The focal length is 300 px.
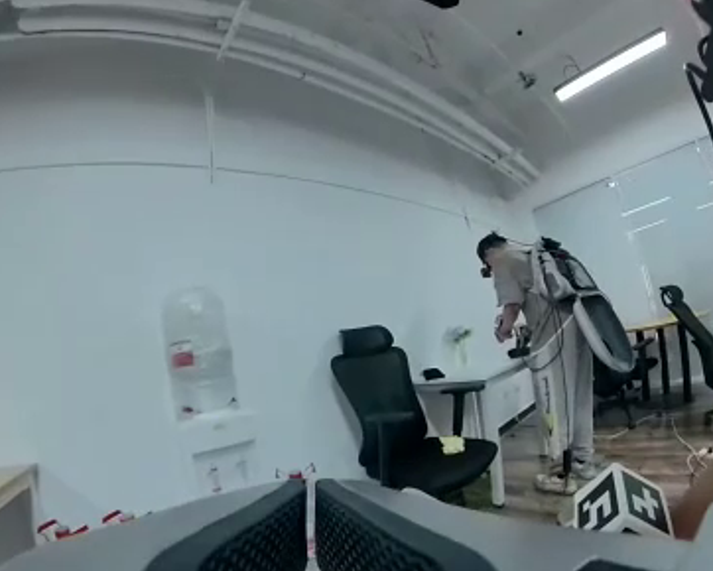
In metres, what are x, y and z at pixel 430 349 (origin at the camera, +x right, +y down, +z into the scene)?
(0.541, 0.451, 2.117)

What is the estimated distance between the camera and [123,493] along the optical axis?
77.6 cm

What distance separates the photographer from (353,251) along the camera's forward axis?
6.361 ft

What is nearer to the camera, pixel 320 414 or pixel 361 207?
pixel 320 414

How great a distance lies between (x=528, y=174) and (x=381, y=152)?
2.29 m

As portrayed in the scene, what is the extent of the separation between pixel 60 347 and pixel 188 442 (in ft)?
2.26

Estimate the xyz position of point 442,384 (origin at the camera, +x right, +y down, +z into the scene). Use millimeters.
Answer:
(489, 541, 1592)

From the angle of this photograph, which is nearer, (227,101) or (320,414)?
(320,414)

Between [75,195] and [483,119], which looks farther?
[483,119]

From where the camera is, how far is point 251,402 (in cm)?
124.2

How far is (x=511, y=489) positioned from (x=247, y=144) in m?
2.82

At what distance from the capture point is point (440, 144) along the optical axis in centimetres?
330.3

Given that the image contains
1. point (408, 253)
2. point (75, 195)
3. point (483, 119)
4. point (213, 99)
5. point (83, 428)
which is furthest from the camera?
point (483, 119)

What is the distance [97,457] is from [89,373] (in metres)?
0.35

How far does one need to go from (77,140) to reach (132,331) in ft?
3.54

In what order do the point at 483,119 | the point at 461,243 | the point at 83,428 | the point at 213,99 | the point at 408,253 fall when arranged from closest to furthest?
the point at 83,428 → the point at 213,99 → the point at 408,253 → the point at 461,243 → the point at 483,119

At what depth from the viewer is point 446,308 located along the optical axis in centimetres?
238.2

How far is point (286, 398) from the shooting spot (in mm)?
1357

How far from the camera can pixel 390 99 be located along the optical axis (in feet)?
6.79

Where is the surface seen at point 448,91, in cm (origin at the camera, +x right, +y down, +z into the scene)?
(100.9, -207.1, 297.3)

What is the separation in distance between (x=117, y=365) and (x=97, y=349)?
108 millimetres

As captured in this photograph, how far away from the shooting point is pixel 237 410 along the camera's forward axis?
40.50 inches

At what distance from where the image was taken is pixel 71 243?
0.96m
